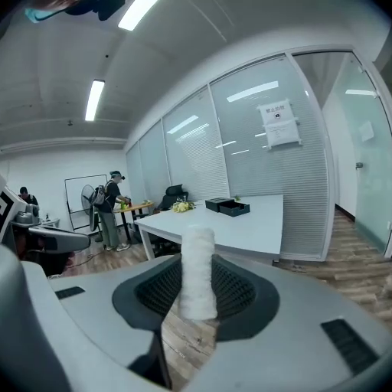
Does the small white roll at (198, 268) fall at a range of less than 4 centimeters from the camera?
nope
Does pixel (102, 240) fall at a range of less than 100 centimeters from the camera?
nope
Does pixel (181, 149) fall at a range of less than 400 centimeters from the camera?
yep
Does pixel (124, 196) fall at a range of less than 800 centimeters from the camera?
yep
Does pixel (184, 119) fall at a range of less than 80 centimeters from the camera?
nope
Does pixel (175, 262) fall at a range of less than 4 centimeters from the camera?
nope
